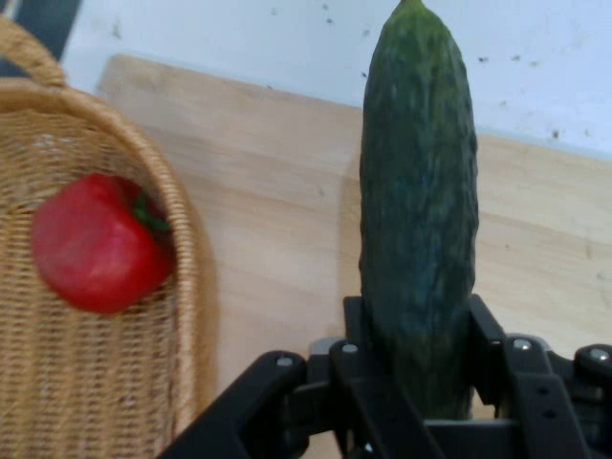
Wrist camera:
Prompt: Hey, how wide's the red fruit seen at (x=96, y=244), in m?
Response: It measures about 0.068 m.

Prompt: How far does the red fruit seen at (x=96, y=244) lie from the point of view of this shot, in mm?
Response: The red fruit seen at (x=96, y=244) sits about 296 mm away.

